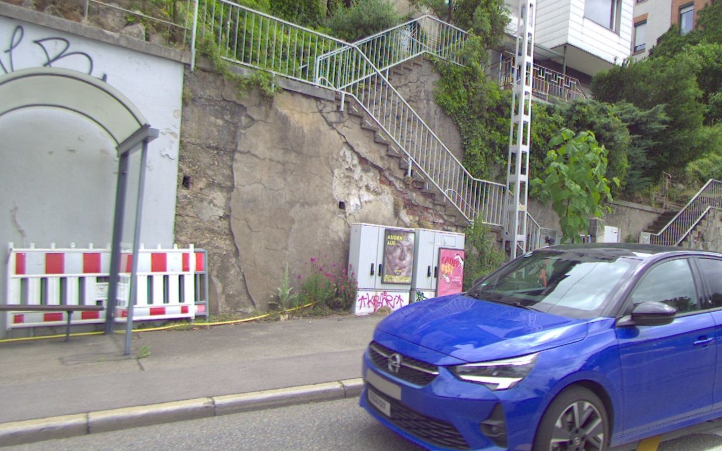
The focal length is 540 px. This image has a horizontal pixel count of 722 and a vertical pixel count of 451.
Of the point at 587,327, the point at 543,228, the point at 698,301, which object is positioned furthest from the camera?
the point at 543,228

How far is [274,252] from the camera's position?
8.51 metres

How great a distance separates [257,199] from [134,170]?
8.86 feet

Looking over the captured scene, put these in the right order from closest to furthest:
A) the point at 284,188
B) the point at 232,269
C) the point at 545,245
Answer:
the point at 232,269 < the point at 284,188 < the point at 545,245

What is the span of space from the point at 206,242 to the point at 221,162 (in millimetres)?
1183

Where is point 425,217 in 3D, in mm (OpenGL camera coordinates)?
(1221, 153, -10324)

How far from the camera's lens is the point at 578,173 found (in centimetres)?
1172

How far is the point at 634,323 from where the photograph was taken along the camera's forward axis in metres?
3.60

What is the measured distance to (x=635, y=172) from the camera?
1652cm

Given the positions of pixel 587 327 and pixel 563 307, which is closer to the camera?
pixel 587 327

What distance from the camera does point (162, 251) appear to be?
24.7 feet

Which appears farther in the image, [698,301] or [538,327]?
[698,301]

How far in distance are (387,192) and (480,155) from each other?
4127 mm

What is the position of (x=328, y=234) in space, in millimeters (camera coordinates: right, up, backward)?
(-542, -157, -9118)

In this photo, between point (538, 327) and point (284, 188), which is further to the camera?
point (284, 188)

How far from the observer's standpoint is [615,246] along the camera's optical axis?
1647cm

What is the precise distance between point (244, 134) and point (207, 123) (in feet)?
1.90

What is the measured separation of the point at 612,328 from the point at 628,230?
14929 millimetres

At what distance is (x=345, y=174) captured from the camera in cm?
946

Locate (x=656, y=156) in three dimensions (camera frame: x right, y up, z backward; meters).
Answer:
(8.92, 1.99, -16.13)

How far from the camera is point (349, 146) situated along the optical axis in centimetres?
948

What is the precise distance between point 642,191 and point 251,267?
15.4m

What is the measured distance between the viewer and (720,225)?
1699cm
